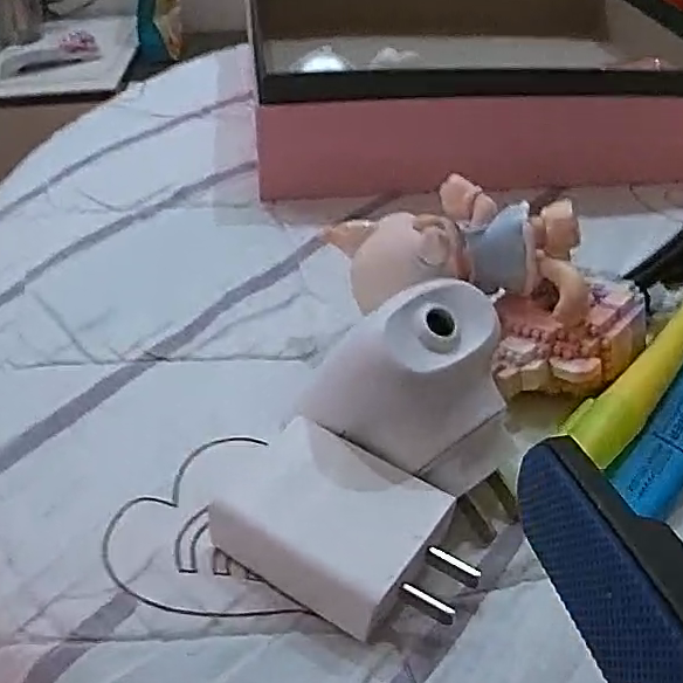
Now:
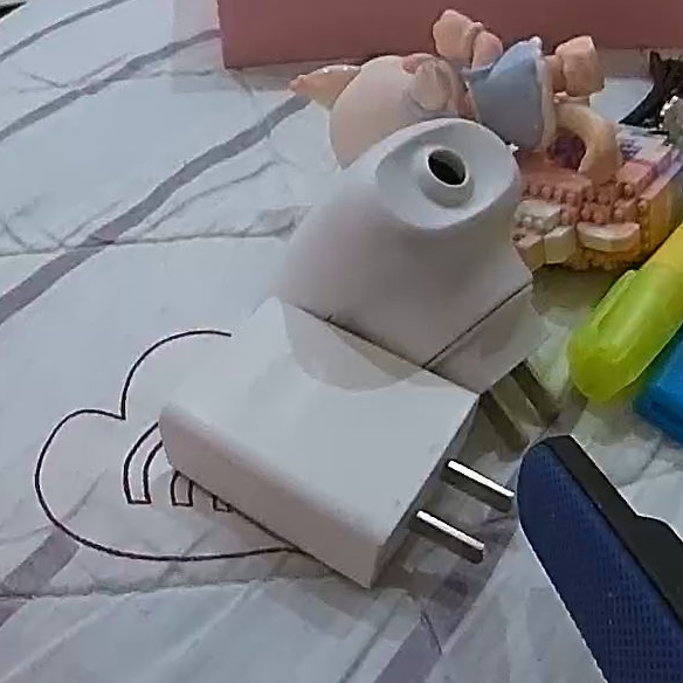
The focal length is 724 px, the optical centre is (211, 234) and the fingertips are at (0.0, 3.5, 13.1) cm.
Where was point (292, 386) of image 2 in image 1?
[311, 486]
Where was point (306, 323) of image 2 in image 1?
[325, 437]
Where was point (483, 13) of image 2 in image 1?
[488, 166]
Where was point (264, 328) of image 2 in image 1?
[292, 439]
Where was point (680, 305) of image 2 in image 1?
[627, 429]
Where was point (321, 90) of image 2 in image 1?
[344, 240]
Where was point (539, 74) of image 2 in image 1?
[525, 234]
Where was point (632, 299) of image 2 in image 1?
[588, 423]
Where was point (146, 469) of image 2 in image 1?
[193, 545]
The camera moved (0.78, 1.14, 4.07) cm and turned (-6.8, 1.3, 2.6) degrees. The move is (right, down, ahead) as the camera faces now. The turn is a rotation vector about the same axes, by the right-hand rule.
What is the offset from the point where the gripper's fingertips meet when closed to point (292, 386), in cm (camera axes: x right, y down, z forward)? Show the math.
In image 1: (311, 486)
Lens distortion: small
Without the rotation = (311, 486) rotated by (6.8, -1.3, -2.6) degrees = (300, 388)
Parallax in x = 300 - 292 = 8 px, too small to triangulate
Estimated depth ≈ 13.0 cm
Right of the camera = (x - centre x) * depth / focal length = (292 - 211) * 13.0 / 724 = 1.5 cm
Down from the camera = (y - centre y) * depth / focal length = (386 - 234) * 13.0 / 724 = 2.7 cm
From the fingertips = (right, down, depth) - fingertips = (1.5, 2.7, 13.0) - (0.0, 3.5, 13.1) = (1.5, -0.8, -0.1) cm
Between the fingers? yes
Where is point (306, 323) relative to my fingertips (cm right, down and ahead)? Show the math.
In image 1: (325, 437)
Lens distortion: too large to triangulate
Estimated depth ≈ 14.1 cm
Right of the camera = (x - centre x) * depth / focal length = (306 - 211) * 14.1 / 724 = 1.9 cm
Down from the camera = (y - centre y) * depth / focal length = (323 - 234) * 14.1 / 724 = 1.7 cm
From the fingertips = (right, down, depth) - fingertips = (1.9, 1.7, 14.1) - (0.0, 3.5, 13.1) = (1.9, -1.8, 1.0) cm
Between the fingers? maybe
